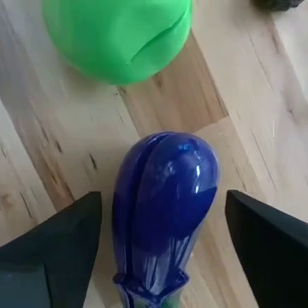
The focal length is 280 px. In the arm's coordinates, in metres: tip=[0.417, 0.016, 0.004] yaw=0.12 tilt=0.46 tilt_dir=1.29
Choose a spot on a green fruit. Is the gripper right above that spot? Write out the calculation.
Green fruit: pixel (116, 35)
Spot straight below the gripper: (167, 203)
Offset right in the image ≈ -0.024 m
Offset up in the image ≈ 0.051 m
Image right, in the arm's axes = (cos(yaw), sin(yaw)) = (cos(0.12), sin(0.12)) = (0.993, 0.120)
Image up, in the arm's axes = (-sin(yaw), cos(yaw)) = (-0.120, 0.993)
Move = offset right × image right + offset up × image up = -0.024 × (0.993, 0.120) + 0.051 × (-0.120, 0.993) = (-0.030, 0.048) m
Goal = tip + move = (0.417, 0.016) + (-0.030, 0.048) = (0.387, 0.064) m
Length of the move = √((-0.030)² + 0.048²) = 0.057 m
Lined up (within 0.02 m)? 0.057 ≥ 0.02, so no
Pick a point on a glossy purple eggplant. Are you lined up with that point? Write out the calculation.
Glossy purple eggplant: pixel (163, 205)
Spot straight below the gripper: (167, 203)
Offset right in the image ≈ -0.009 m
Offset up in the image ≈ 0.002 m
Image right, in the arm's axes = (cos(yaw), sin(yaw)) = (cos(0.12), sin(0.12)) = (0.993, 0.120)
Image up, in the arm's axes = (-sin(yaw), cos(yaw)) = (-0.120, 0.993)
Move = offset right × image right + offset up × image up = -0.009 × (0.993, 0.120) + 0.002 × (-0.120, 0.993) = (-0.009, 0.001) m
Goal = tip + move = (0.417, 0.016) + (-0.009, 0.001) = (0.408, 0.017) m
Length of the move = √((-0.009)² + 0.001²) = 0.009 m
Lined up (within 0.02 m)? 0.009 < 0.02, so yes
